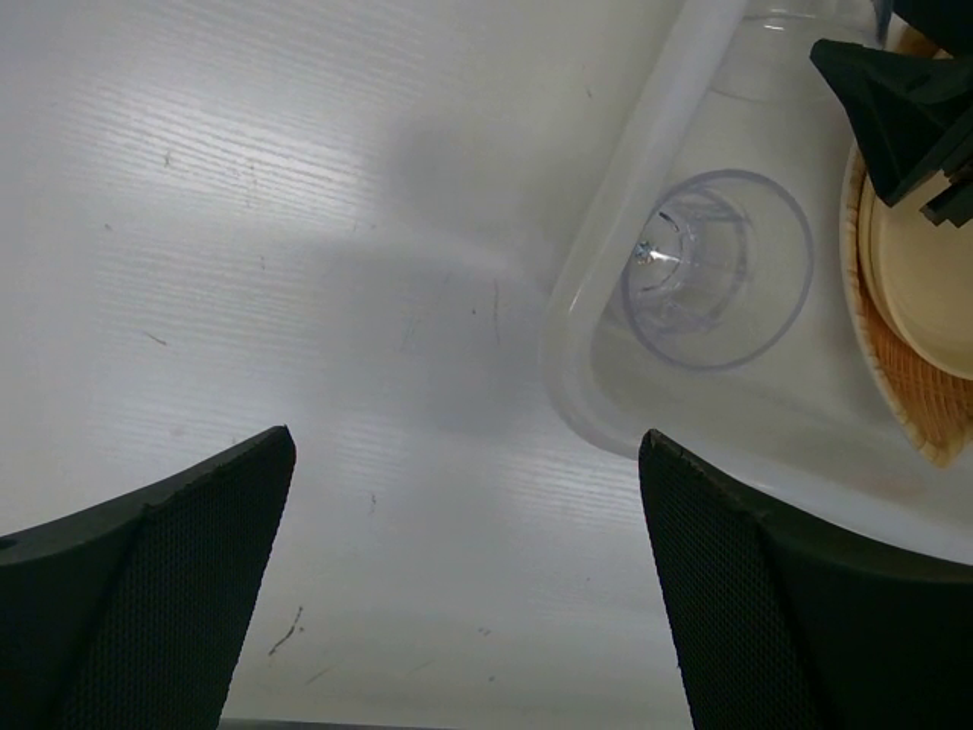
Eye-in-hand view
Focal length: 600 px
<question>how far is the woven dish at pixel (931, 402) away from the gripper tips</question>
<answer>30.2 cm.</answer>
